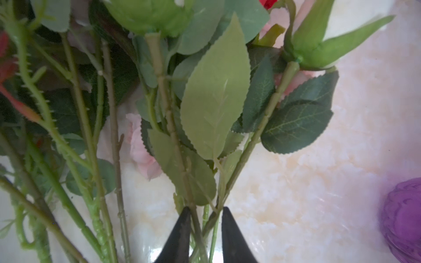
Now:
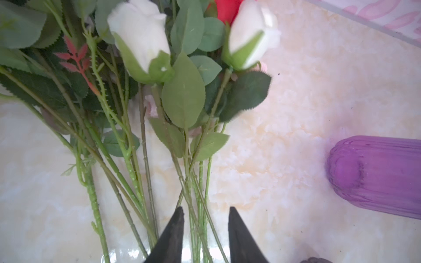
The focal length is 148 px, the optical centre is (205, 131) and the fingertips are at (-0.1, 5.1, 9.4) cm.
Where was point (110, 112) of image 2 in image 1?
[64, 146]
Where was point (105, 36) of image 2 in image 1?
[46, 18]
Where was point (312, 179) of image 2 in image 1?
[360, 232]
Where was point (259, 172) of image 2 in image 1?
[286, 222]
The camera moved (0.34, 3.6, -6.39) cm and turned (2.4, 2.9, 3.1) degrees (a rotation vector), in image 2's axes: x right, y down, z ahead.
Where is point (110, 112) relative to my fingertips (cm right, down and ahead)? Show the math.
In image 1: (64, 146)
Lens distortion: small
With the camera's turn undone = (64, 146) rotated by (-2.4, -2.9, -3.1) degrees = (49, 162)
Parallax in x = 49 - 110 = -61 px
Pixels from centre = 49 - 205 = -156 px
Depth = (focal length × move right - pixels from centre × move ahead) / parallax = (148 × 0.34 - (-156) × (-6.39)) / (-61) = (50.32 - 996.84) / (-61) = -946.52 / (-61) = 15.5 cm
Right of the camera = (x - centre x) × depth / focal length = (110 - 205) × 15.5 / 148 = -9.9 cm
Down from the camera = (y - centre y) × depth / focal length = (112 - 131) × 15.5 / 148 = -2.0 cm
Offset = (right, down, depth) - fingertips = (-9.9, -2.0, 15.5) - (-0.1, 5.1, 9.4) = (-9.8, -7.1, 6.1) cm
Between the fingers? no
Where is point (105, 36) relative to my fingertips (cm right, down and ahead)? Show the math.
In image 1: (46, 18)
Lens distortion: small
With the camera's turn undone = (46, 18) rotated by (-2.4, -2.9, -3.1) degrees = (28, 30)
Parallax in x = 28 - 105 = -77 px
Pixels from centre = 28 - 205 = -177 px
Depth = (focal length × move right - pixels from centre × move ahead) / parallax = (148 × 0.34 - (-177) × (-6.39)) / (-77) = (50.32 - 1131.03) / (-77) = -1080.71 / (-77) = 14.0 cm
Right of the camera ≈ -9.4 cm
Down from the camera ≈ -8.4 cm
Offset = (right, down, depth) - fingertips = (-9.4, -8.4, 14.0) - (-0.1, 5.1, 9.4) = (-9.3, -13.5, 4.6) cm
Between the fingers? no
